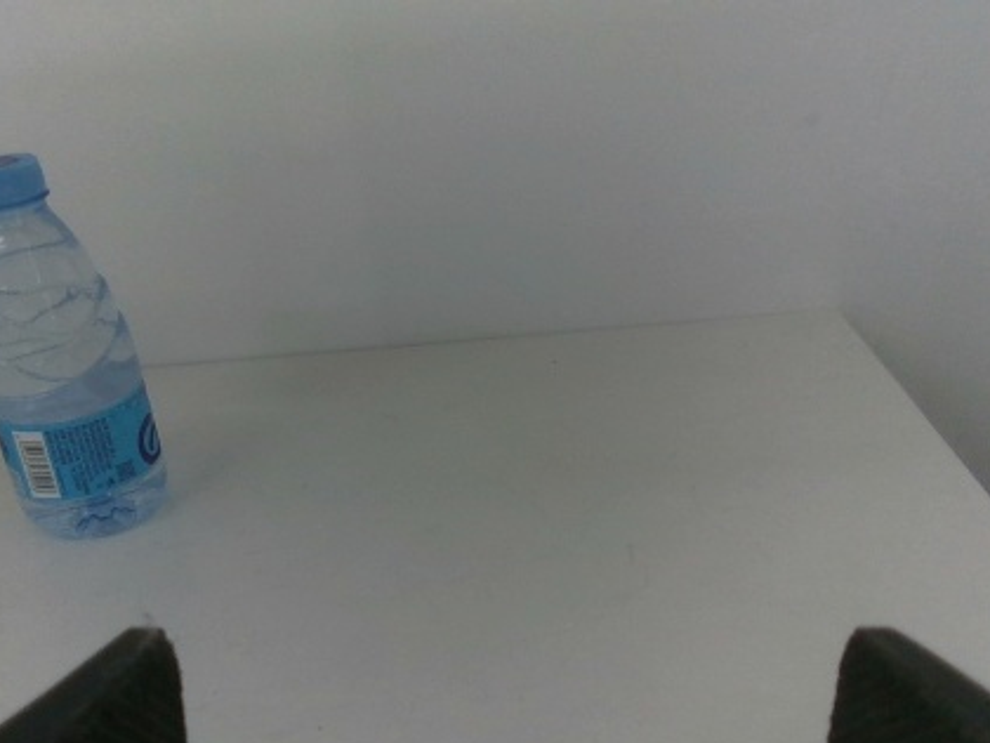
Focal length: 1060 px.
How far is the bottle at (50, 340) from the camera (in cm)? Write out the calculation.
True size: about 16.5 cm
Endpoints: (2, 156), (101, 535)
Size in pixels = sqrt((101 - 2)^2 + (535 - 156)^2) = 392 px
Distance = focal length * true size / size in pixels = 1060 * 16.5 / 392 = 44.6 cm
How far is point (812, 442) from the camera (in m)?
0.500
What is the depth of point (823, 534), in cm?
43.3
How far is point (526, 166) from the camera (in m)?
0.591
